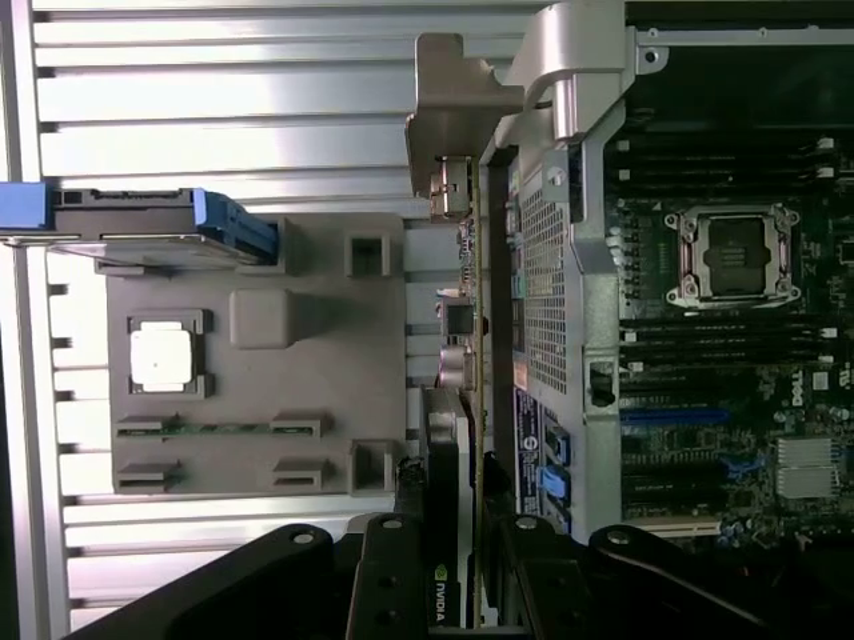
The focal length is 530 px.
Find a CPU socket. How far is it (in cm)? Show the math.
Position in the image: (734, 246)
Endpoints: (731, 205), (733, 306)
Size in pixels = sqrt((733 - 731)^2 + (306 - 205)^2) = 101 px
Physical size: about 7.4 cm
Depth = focal length * physical size / size in pixels = 530 * 7.4 / 101 = 38.8 cm
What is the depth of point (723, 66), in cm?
25.7
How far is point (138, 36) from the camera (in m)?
0.388
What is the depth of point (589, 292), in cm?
23.1
